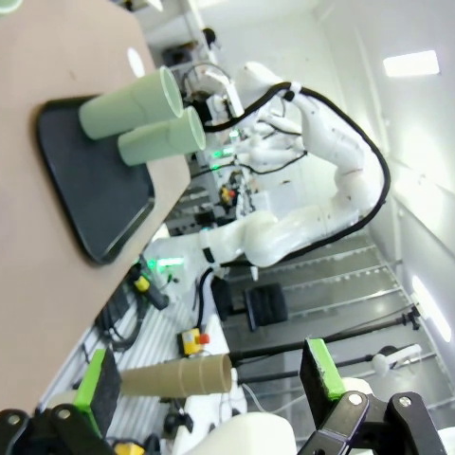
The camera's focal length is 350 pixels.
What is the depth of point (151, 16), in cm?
334.2
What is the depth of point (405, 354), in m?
1.099
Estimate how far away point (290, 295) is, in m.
4.199
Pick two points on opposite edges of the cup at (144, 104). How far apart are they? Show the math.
Physical size ≈ 17.9 cm
Endpoints: (84, 132), (179, 88)
Apparent size = sqrt((179 - 84)^2 + (132 - 88)^2) = 105 px
